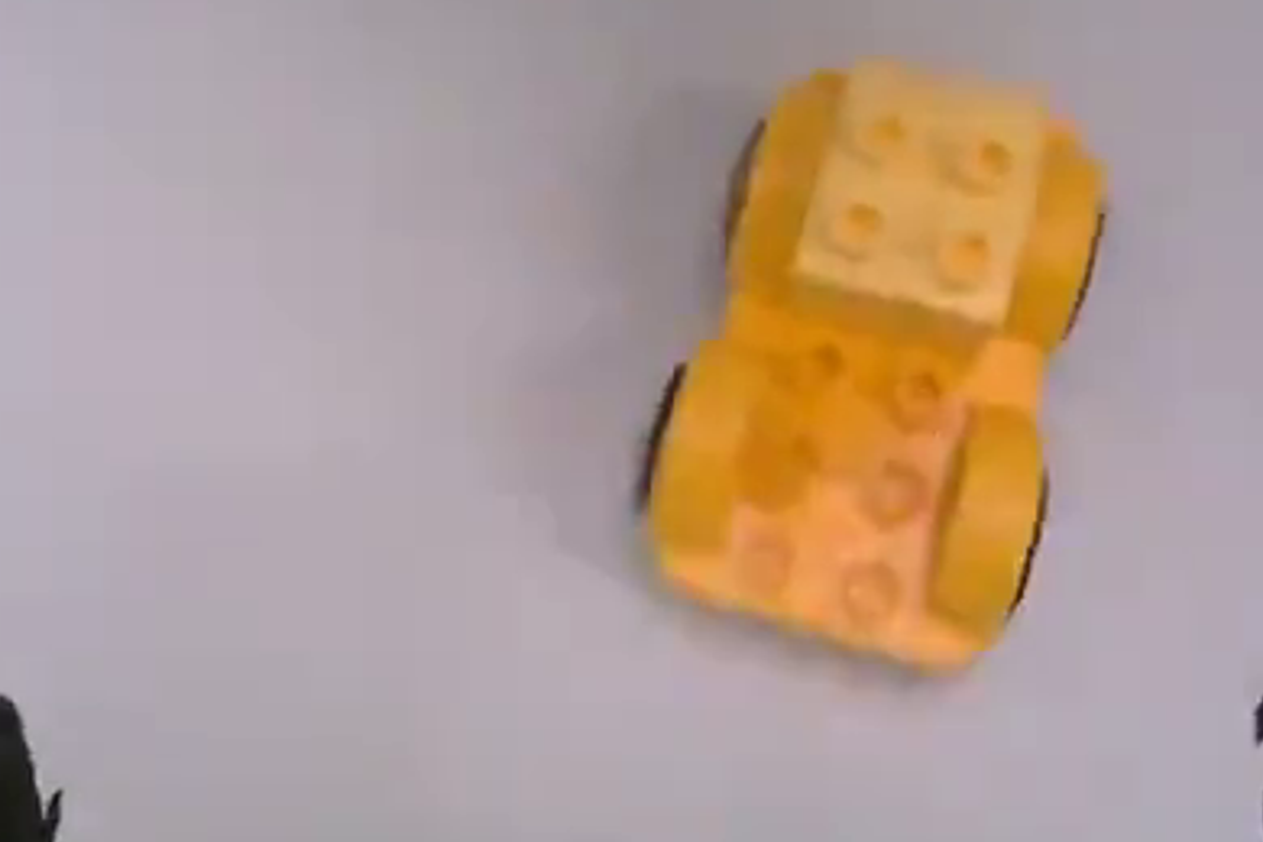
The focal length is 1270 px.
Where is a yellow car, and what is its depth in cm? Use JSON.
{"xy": [898, 386], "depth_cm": 19.6}
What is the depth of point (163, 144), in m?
0.248
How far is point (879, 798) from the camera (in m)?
0.197
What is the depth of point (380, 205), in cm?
24.0
